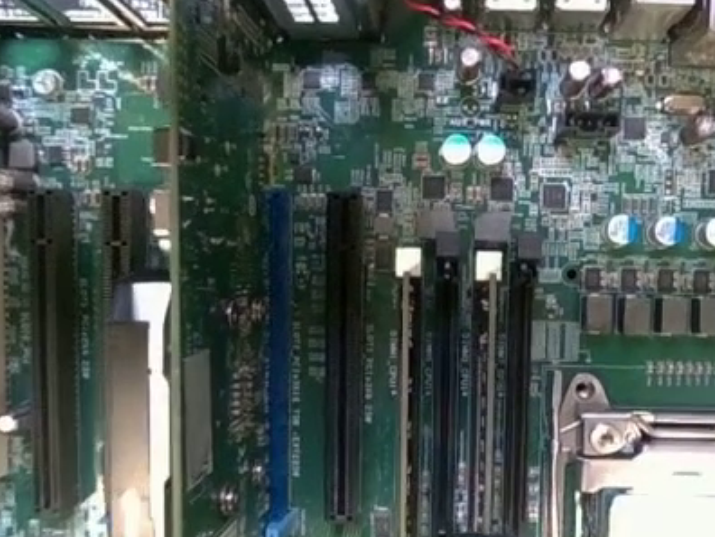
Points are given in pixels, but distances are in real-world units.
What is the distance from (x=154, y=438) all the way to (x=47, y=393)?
83mm

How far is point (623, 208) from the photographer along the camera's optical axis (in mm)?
193

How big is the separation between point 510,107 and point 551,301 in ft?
0.18

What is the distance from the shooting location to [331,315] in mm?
199

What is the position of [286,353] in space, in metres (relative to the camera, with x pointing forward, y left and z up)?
(0.203, 0.020, -0.024)

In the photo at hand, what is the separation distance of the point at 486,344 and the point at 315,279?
51 mm

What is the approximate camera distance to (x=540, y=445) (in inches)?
7.58

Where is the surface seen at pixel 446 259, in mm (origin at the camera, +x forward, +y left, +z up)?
(188, -24, 2)

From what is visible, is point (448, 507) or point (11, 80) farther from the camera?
point (11, 80)

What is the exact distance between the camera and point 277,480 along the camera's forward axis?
0.20 m

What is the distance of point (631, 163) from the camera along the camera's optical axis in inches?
7.62

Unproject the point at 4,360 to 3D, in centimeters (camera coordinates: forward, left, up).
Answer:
(20.8, 9.9, -2.6)

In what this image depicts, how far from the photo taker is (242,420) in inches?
6.66

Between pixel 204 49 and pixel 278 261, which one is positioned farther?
pixel 278 261

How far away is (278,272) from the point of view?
0.20 m

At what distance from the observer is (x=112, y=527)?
0.14 m

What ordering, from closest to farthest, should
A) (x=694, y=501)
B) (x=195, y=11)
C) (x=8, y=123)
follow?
(x=195, y=11)
(x=694, y=501)
(x=8, y=123)

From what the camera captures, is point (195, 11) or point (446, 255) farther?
point (446, 255)

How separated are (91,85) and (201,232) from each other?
90 mm

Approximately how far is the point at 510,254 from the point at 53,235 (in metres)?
0.12

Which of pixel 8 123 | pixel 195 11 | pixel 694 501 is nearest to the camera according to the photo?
pixel 195 11

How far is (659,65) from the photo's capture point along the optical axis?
19.4 centimetres

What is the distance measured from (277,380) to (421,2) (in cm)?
10.9
